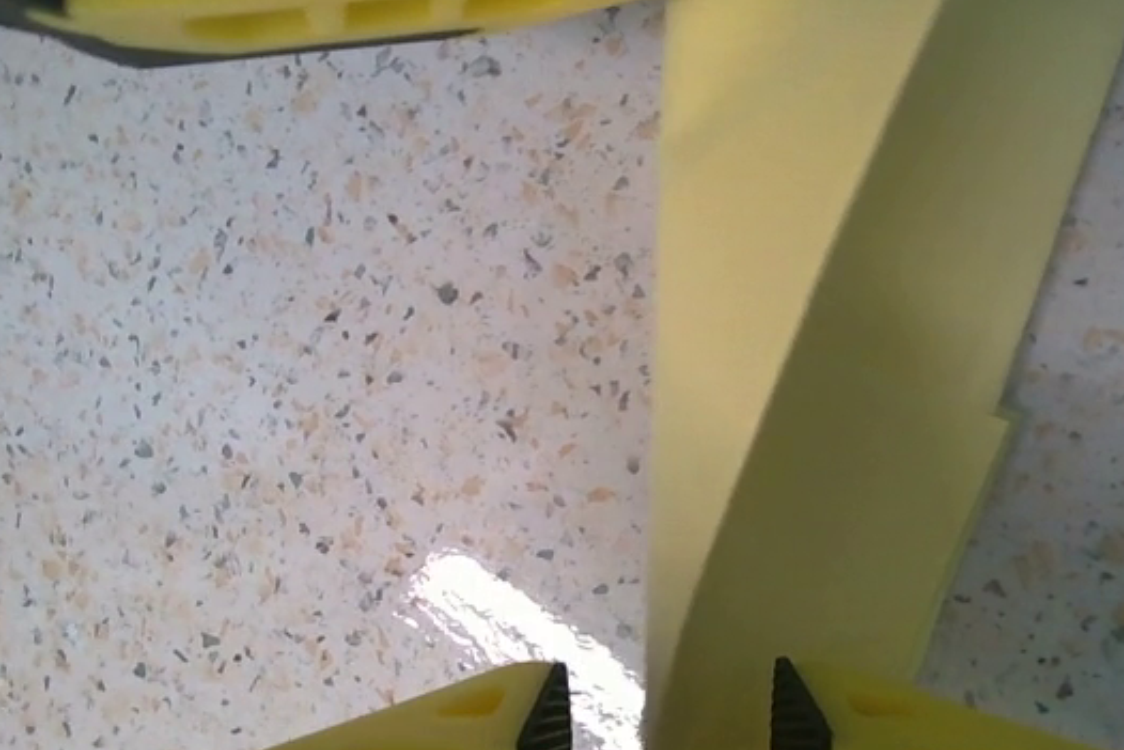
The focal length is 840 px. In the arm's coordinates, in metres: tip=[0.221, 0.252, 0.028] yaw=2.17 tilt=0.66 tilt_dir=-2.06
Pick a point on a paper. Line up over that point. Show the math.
Paper: pixel (828, 407)
Where the gripper would land: (719, 670)
Gap right in the picture ≈ 0.016 m
Gap up in the picture ≈ 0.034 m
Picture right, in the arm's axes = (cos(yaw), sin(yaw)) = (cos(2.17), sin(2.17)) = (-0.564, 0.826)
Picture up, in the arm's axes = (-sin(yaw), cos(yaw)) = (-0.826, -0.564)
Move = gap right × picture right + gap up × picture up = 0.016 × (-0.564, 0.826) + 0.034 × (-0.826, -0.564) = (-0.037, -0.006) m
Target = tip + move = (0.221, 0.252) + (-0.037, -0.006) = (0.184, 0.246) m
Distance to move = √((-0.037)² + (-0.006)²) = 0.037 m
Lined up to begin with (within 0.02 m)? 0.037 ≥ 0.02, so no
